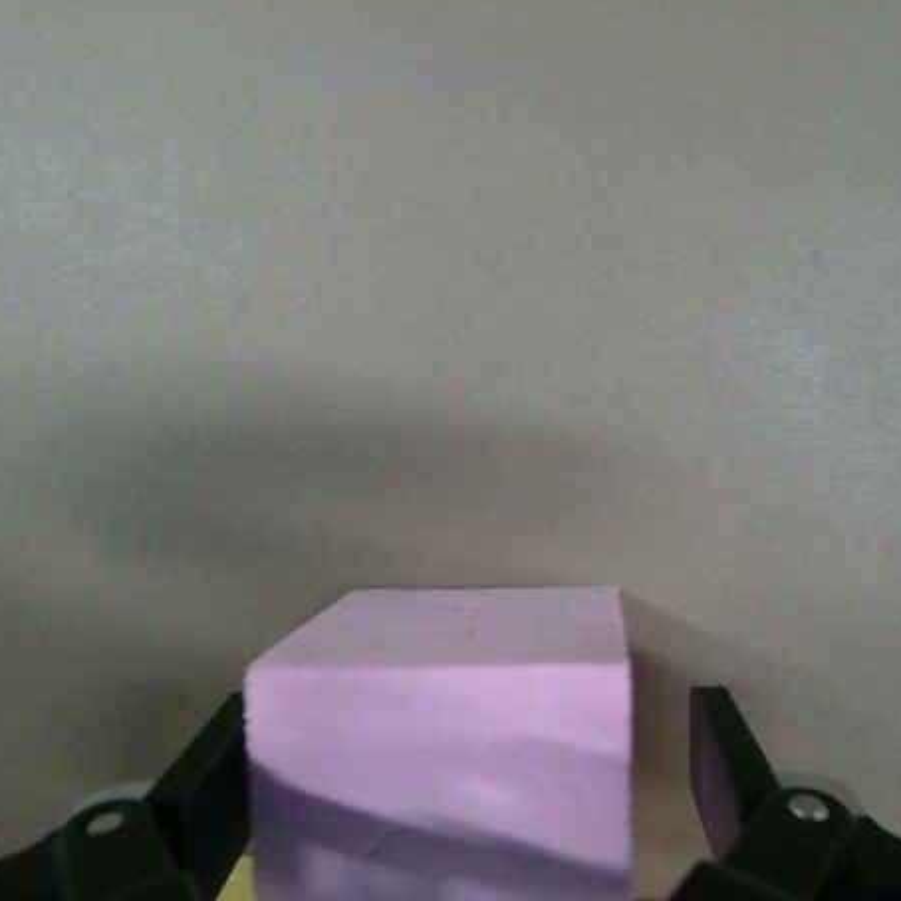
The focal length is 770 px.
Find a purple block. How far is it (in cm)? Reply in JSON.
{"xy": [441, 733], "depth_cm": 12.5}
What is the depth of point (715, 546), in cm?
17.6
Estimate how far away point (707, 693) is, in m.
0.144
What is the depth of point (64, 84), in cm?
19.1
